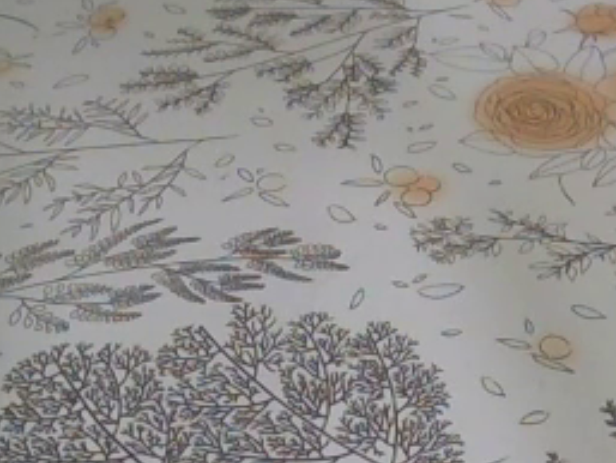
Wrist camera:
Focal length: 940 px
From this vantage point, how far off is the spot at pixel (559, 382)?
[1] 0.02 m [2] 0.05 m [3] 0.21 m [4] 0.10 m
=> [3]
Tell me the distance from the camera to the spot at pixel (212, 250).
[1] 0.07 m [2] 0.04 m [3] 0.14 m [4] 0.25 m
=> [4]
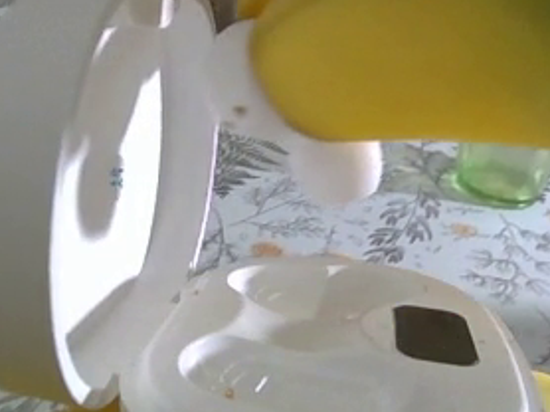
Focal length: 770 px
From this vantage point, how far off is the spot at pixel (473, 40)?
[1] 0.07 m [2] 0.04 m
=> [1]
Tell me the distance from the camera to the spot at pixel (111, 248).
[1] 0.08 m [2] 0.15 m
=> [1]
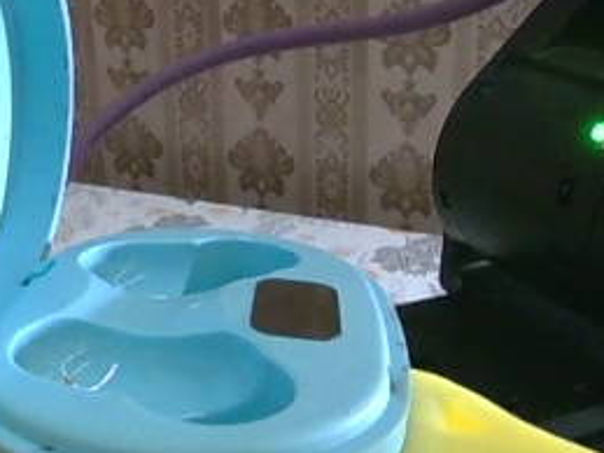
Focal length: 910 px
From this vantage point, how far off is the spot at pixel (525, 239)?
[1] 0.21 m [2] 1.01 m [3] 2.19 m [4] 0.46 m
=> [1]
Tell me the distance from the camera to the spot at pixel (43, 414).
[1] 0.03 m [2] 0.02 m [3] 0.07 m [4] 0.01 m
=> [3]
